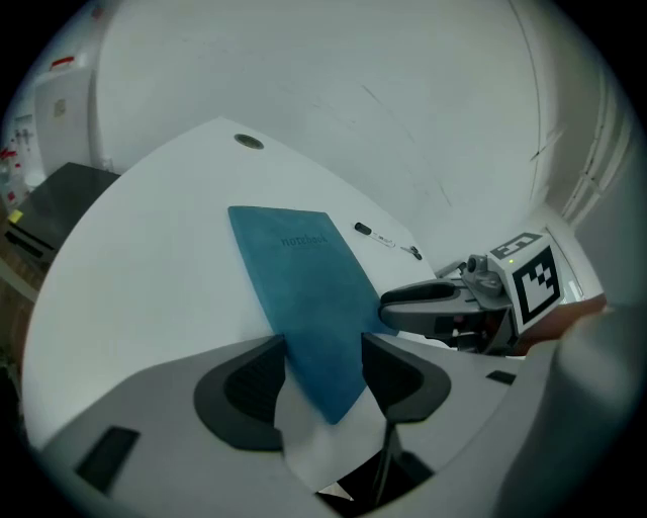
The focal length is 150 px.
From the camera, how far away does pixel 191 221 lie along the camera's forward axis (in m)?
0.117

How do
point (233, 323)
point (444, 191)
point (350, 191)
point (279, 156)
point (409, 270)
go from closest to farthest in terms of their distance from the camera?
1. point (233, 323)
2. point (279, 156)
3. point (409, 270)
4. point (350, 191)
5. point (444, 191)

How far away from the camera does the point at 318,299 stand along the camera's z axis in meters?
0.145

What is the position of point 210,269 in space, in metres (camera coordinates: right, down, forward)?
(-0.092, 0.008, 0.109)

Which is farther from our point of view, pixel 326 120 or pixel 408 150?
pixel 408 150

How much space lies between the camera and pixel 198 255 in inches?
4.24

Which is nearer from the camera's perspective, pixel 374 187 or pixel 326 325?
pixel 326 325

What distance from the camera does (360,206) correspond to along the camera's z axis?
429 mm

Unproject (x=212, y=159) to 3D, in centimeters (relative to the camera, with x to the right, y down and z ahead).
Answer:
(-16.6, -15.2, 17.5)

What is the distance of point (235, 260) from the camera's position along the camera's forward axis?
4.99 inches

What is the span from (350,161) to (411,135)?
0.320 meters

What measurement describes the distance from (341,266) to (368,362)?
0.371 feet

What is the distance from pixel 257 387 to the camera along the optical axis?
0.222ft

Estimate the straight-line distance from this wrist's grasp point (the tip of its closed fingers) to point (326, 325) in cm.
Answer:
2.8

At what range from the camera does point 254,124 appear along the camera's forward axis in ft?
1.403

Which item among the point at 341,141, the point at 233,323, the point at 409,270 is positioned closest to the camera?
the point at 233,323

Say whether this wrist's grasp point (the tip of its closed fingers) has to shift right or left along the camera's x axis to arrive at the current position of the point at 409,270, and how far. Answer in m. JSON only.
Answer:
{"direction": "right", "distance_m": 0.237}

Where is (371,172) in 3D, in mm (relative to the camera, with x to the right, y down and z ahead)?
(235, -428, 666)

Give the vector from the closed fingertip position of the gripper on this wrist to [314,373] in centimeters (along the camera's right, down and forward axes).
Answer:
(-1.5, 4.8, 0.8)

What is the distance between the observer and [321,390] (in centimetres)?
9.9

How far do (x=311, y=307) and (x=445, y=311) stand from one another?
4.88 inches

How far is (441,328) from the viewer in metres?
0.114

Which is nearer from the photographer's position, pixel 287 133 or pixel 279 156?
pixel 279 156

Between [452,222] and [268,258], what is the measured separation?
4.909 feet

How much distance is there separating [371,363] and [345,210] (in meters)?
0.309

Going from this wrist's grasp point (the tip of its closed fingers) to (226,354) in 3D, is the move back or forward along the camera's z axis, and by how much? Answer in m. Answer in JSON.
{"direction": "back", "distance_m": 0.042}

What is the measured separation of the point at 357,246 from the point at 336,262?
10.7cm
